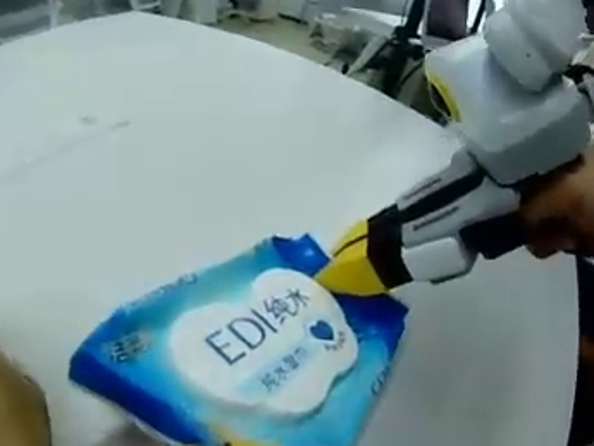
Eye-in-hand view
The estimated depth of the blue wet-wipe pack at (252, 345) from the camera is 15.3cm.
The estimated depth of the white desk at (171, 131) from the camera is 37.7cm.
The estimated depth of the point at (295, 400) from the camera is 13.9cm.
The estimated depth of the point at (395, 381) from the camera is 22.6cm.
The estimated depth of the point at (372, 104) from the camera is 59.2cm.
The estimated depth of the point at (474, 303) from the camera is 30.6cm.
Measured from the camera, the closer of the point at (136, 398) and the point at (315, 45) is the point at (136, 398).
